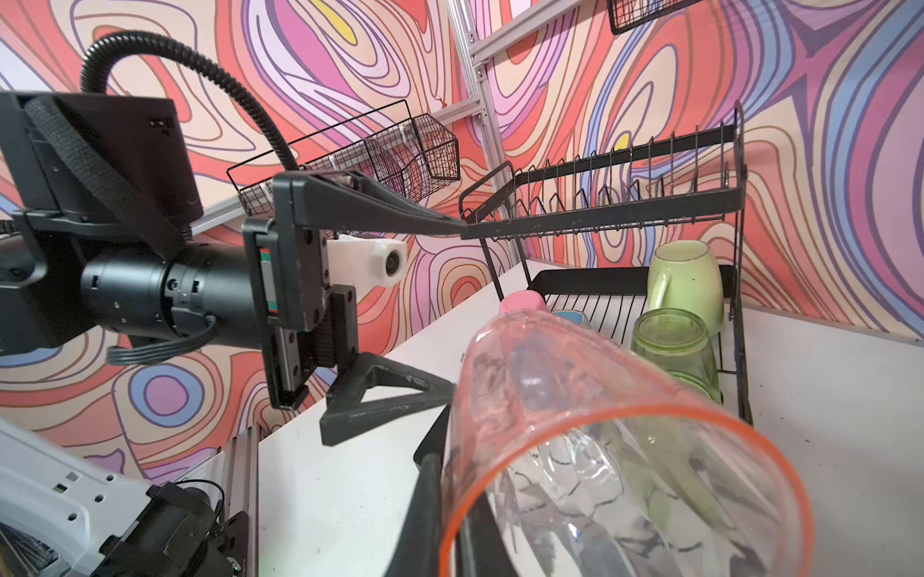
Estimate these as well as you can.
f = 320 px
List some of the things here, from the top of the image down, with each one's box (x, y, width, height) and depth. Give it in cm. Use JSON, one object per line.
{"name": "black wire basket", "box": [227, 100, 234, 116], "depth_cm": 67.3}
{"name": "light green mug", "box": [647, 240, 77, 97], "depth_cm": 38.6}
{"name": "pink cup", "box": [500, 290, 48, 24], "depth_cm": 43.8}
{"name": "green glass cup", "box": [631, 308, 91, 96], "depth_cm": 31.0}

